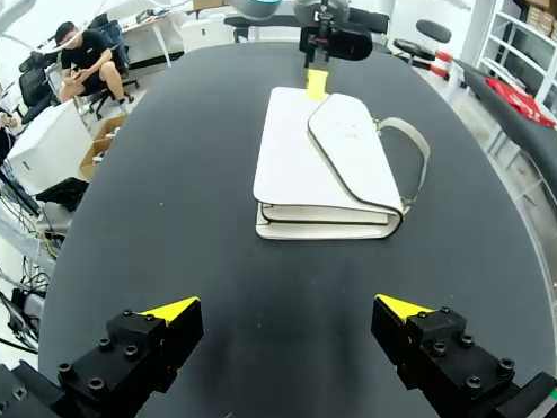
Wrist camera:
Query: Which is the closer of the two, the spot at [449, 94] or the spot at [266, 322]?
Result: The spot at [266, 322]
Query: How far into the scene is the spot at [454, 181], counting from the camera? Roughly is fine. Spell it out.
Result: Twenty-eight centimetres
Query: Okay, the spot at [359, 405] versus the spot at [438, 284]: which one's closer to the camera?
Result: The spot at [359, 405]
Query: Find the depth of the spot at [448, 184]. Roughly is fine. Spell it out.
Result: Twenty-eight centimetres
